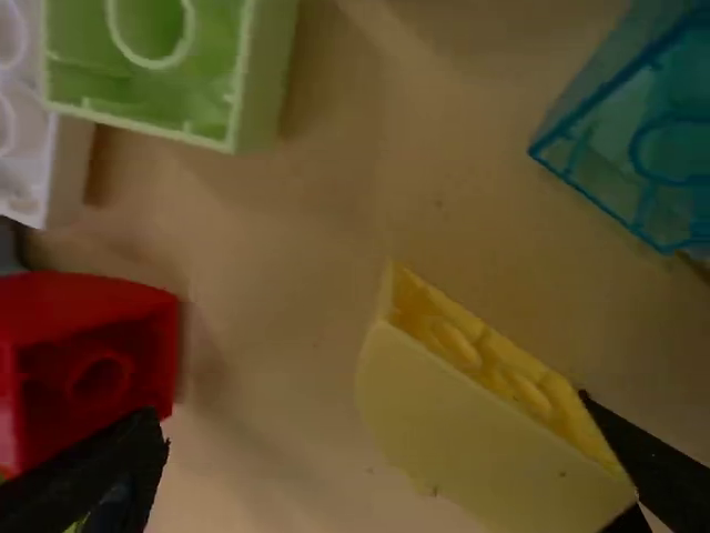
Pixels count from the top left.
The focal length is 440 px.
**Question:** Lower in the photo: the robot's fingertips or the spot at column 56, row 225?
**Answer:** the robot's fingertips

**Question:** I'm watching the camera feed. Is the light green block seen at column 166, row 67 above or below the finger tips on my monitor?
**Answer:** above

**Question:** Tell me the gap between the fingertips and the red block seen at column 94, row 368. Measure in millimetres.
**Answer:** 58mm

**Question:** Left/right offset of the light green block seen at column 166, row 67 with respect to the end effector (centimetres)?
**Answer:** 3.0cm left

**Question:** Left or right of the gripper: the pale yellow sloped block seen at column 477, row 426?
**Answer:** right

